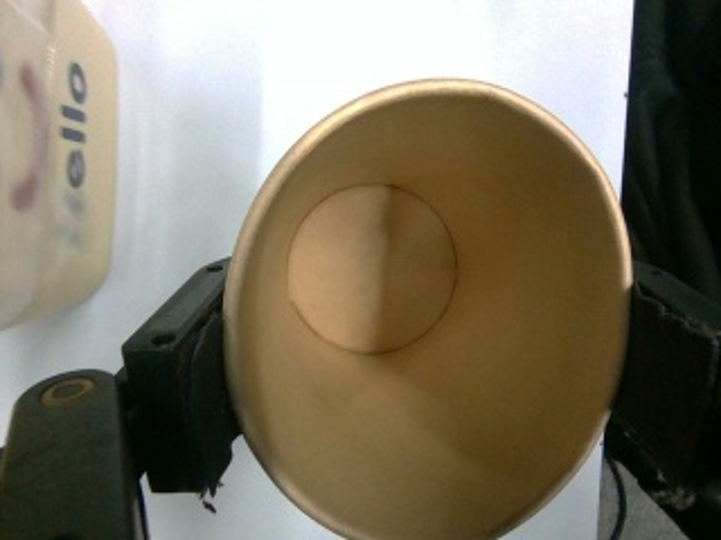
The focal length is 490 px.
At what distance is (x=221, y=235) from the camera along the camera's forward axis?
0.247 m

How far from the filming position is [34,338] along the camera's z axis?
9.42 inches

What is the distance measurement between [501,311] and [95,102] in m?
0.194

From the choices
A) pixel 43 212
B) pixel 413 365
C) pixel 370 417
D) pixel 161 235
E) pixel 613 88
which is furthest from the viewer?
pixel 613 88

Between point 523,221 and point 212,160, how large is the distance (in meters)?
0.189

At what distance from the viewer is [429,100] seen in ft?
0.224

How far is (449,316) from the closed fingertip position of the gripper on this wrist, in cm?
3.3

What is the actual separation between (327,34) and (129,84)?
100 millimetres

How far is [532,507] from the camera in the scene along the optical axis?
0.074 meters

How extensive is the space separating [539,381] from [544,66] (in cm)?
22.7

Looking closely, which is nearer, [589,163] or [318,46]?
[589,163]

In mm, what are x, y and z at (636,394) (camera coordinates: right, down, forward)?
(43, 19, 74)

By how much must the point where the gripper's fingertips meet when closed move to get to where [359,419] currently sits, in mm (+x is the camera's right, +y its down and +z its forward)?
(-15, 23, -12)

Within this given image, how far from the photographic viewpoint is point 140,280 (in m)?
0.243

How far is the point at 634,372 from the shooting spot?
7.4 centimetres

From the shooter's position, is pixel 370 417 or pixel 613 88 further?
pixel 613 88

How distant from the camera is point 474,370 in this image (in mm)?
108

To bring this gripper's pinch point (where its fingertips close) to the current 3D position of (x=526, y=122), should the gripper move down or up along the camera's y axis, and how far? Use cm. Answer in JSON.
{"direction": "up", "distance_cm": 2.9}

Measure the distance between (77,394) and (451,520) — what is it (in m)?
0.058

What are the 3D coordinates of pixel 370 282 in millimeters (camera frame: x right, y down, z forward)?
(3, 4, 148)

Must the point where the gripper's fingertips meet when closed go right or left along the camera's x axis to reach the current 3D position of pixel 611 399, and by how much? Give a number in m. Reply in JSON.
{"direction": "right", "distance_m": 0.025}

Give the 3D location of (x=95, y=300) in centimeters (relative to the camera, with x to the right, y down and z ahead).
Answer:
(-12.8, 1.5, 24.1)

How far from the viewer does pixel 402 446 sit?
0.309 feet

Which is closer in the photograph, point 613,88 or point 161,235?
point 161,235

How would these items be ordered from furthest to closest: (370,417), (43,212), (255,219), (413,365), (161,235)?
1. (161,235)
2. (43,212)
3. (413,365)
4. (370,417)
5. (255,219)

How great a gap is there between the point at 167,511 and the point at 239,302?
0.228 meters

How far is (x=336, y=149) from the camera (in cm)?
7.9
